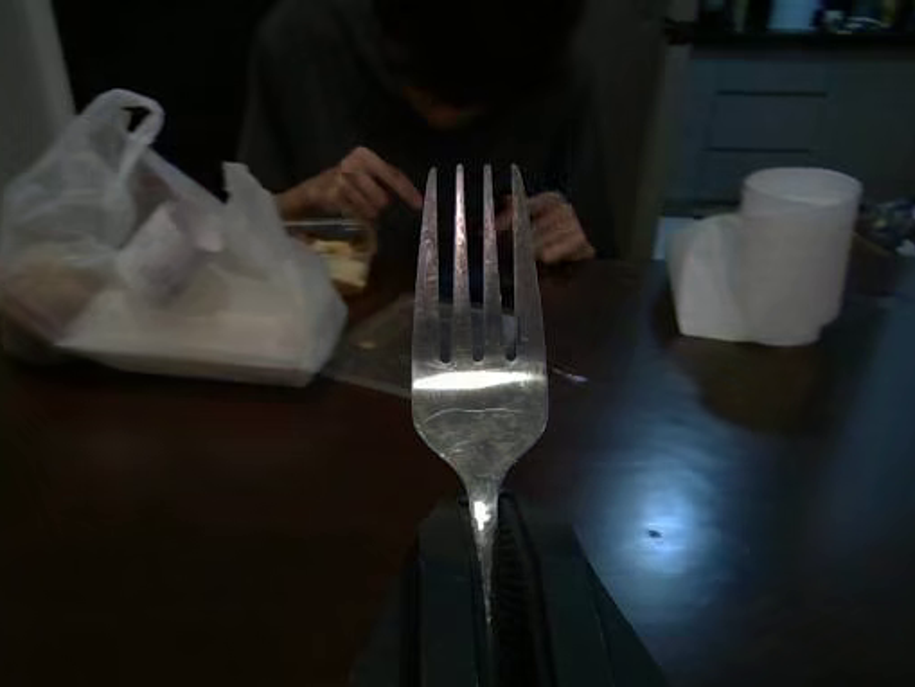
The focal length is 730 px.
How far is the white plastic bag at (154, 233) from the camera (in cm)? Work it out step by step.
Real span ≈ 20.6 cm
Edge pixels: (2, 216), (307, 250)
Span in the image = √((307 − 2)² + (250 − 216)²) = 307 px
Depth = focal length × real span / span in the image = 730 × 20.6 / 307 = 49.0 cm
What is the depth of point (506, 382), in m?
0.122
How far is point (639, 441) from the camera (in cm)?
40.9
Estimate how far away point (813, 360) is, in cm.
50.2
